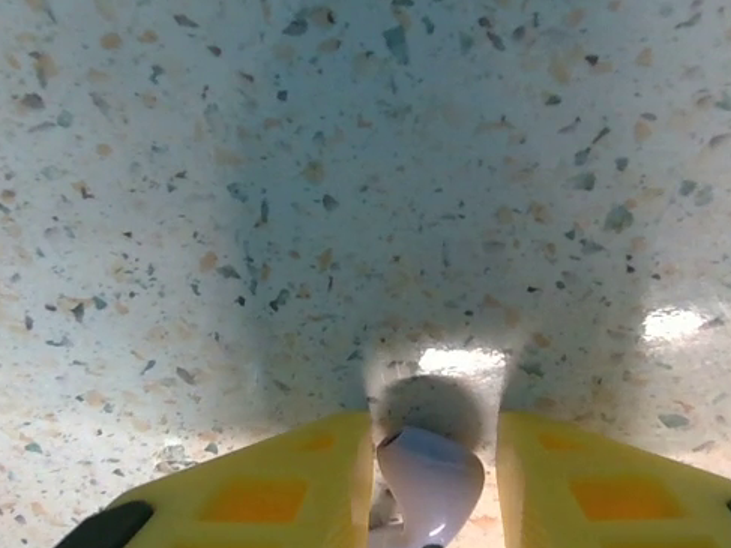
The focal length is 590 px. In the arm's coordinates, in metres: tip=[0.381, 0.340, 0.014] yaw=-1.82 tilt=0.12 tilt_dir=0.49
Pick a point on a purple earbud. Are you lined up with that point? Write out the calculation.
Purple earbud: pixel (431, 472)
Going straight down, the gripper lands at: (434, 440)
Offset right in the picture ≈ 0.001 m
Offset up in the picture ≈ 0.001 m
Picture right, in the arm's axes = (cos(yaw), sin(yaw)) = (cos(-1.82), sin(-1.82)) = (-0.247, -0.969)
Picture up, in the arm's axes = (-sin(yaw), cos(yaw)) = (0.969, -0.247)
Move = offset right * picture right + offset up * picture up = 0.001 * (-0.247, -0.969) + 0.001 * (0.969, -0.247) = (0.001, -0.001) m
Target = tip + move = (0.381, 0.340) + (0.001, -0.001) = (0.382, 0.339) m
Distance to move = sqrt(0.001^2 + (-0.001)^2) = 0.001 m
Lined up (within 0.02 m)? 0.001 < 0.02, so yes
